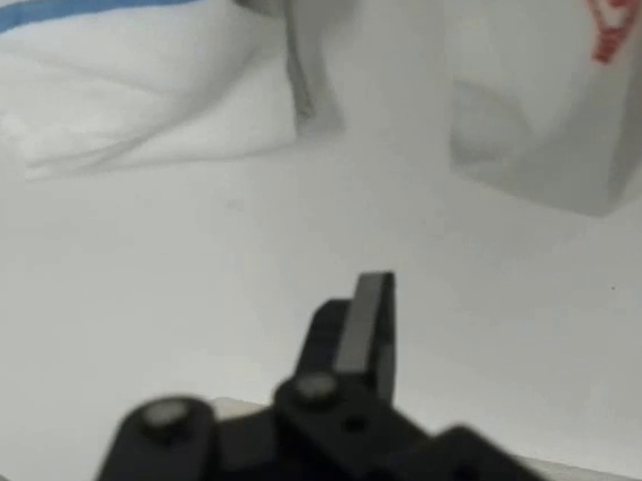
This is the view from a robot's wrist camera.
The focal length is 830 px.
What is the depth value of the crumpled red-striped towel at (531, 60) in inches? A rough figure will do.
9
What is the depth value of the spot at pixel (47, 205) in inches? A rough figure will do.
18
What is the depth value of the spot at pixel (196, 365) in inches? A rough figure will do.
20
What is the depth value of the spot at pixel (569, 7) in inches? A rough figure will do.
9
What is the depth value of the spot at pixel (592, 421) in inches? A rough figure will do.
17
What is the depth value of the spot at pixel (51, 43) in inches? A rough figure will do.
12
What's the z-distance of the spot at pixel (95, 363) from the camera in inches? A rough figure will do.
22
